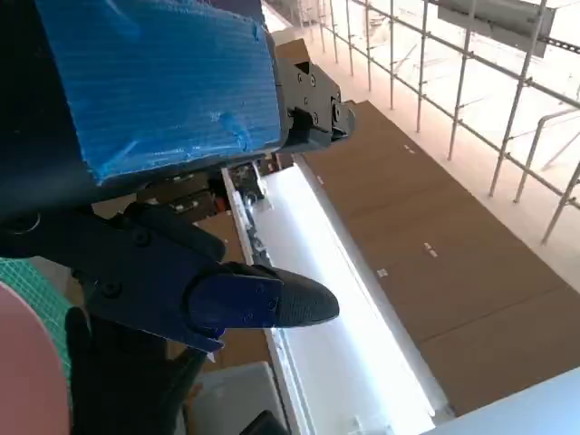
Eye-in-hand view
**Note to self: check how much farther the point at 430,207 is from the camera than the point at 447,371. A rough figure will do. Spell it out.**
Seventy-four centimetres.

**Guess how far the point at 352,333 is from the lens. A rough figure will do. Spell it out.**
Two hundred twenty-six centimetres.

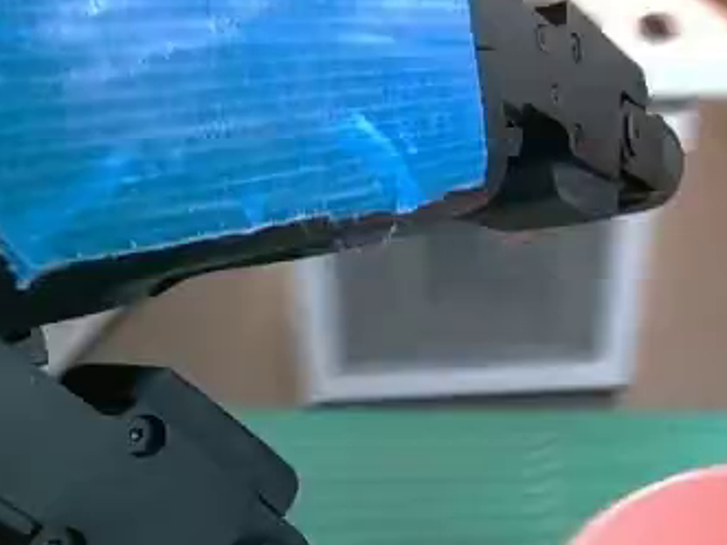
**Guess how far the point at 517,480 is from the lens. A rough figure will do. Spell it out.**
Forty-eight centimetres.

